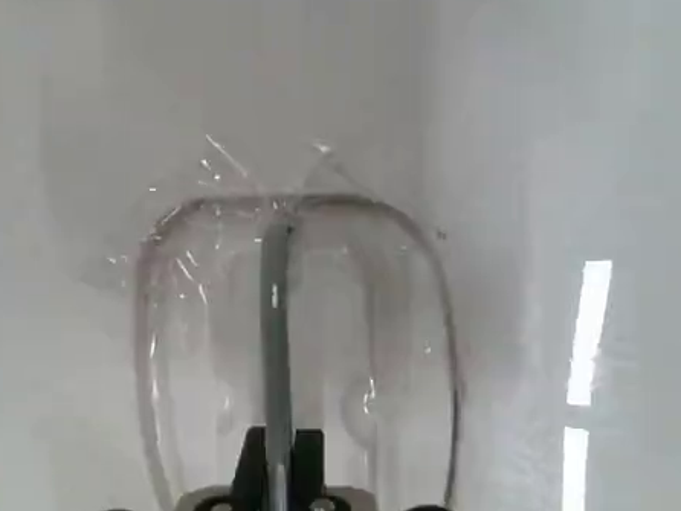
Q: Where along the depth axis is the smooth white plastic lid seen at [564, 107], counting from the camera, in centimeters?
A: That's 16.7 cm.
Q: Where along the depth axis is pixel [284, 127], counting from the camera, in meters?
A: Around 0.176 m.
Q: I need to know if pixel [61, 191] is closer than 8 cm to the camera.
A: Nope.
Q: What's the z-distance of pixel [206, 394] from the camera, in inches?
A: Looks like 7.4 in.
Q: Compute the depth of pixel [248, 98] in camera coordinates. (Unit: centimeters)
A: It's 17.6 cm away.
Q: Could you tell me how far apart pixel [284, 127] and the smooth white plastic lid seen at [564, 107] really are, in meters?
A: It comes to 0.080 m.
